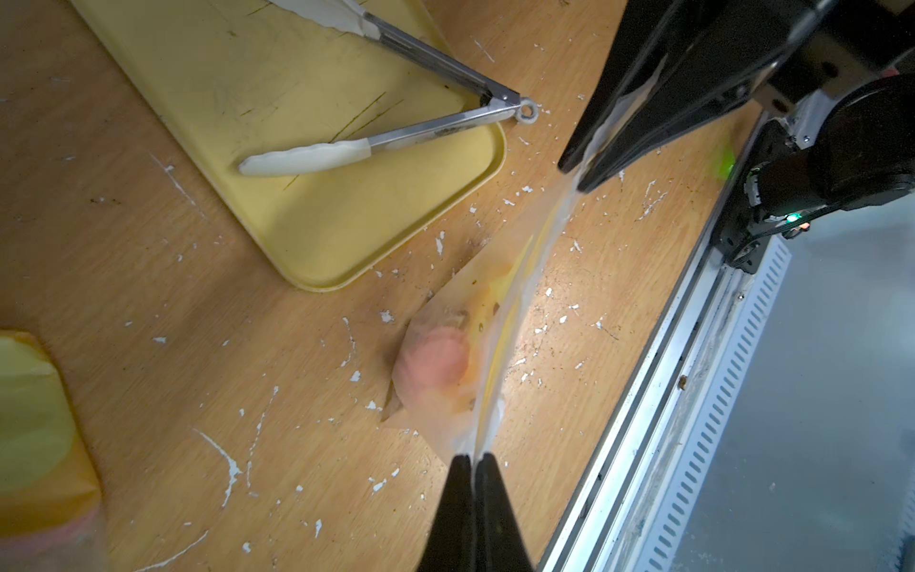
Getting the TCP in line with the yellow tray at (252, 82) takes 167 mm to the left and 110 mm up.
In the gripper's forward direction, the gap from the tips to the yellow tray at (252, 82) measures 229 mm.
